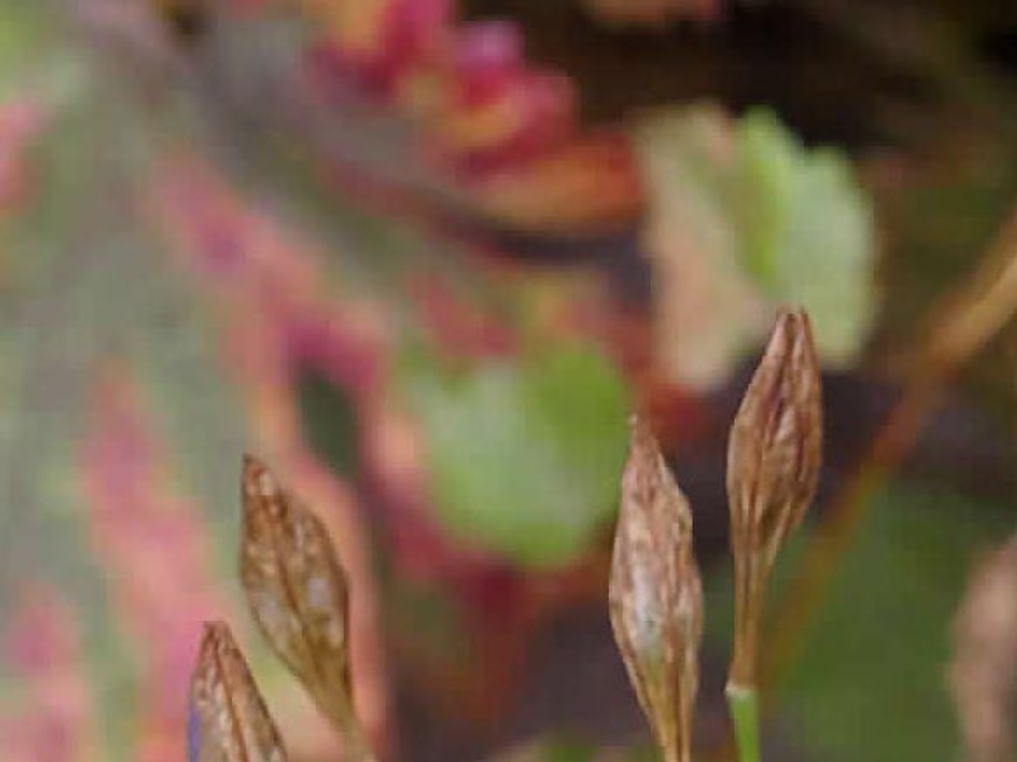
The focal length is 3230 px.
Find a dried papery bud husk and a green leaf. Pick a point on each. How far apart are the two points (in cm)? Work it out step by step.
Dried papery bud husk: pixel (660, 607), depth ≈ 23.0 cm
Green leaf: pixel (527, 452), depth ≈ 34.5 cm
Offset in the image plane ≈ 2.5 cm
Depth offset = 34.5 − 23.0 = 11.5 cm
Distance = √(offset in the image plane² + depth offset²) = √(2.5² + 11.5²) = 11.8 cm
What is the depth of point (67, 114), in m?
0.360
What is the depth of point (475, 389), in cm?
35.2
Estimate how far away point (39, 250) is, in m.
0.357
